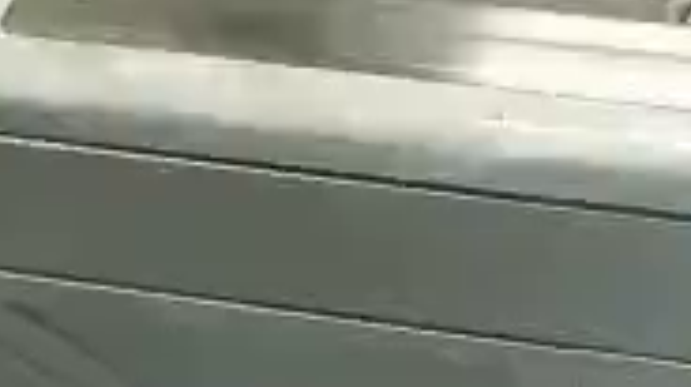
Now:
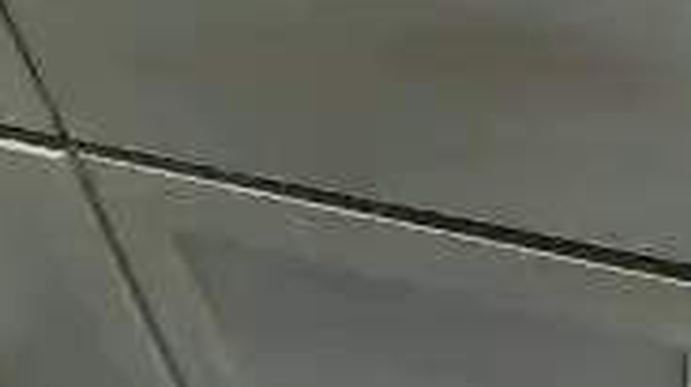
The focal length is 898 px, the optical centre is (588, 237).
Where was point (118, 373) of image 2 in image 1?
out of view
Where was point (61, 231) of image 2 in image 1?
out of view
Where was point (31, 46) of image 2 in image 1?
out of view
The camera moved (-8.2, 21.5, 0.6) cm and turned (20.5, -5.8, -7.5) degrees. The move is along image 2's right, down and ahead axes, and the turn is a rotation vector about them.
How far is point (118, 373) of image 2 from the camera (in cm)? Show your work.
In image 1: out of view, so can't triangulate
Depth ≈ 70.8 cm
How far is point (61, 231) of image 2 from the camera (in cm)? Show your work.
In image 1: out of view, so can't triangulate
Depth ≈ 61.6 cm
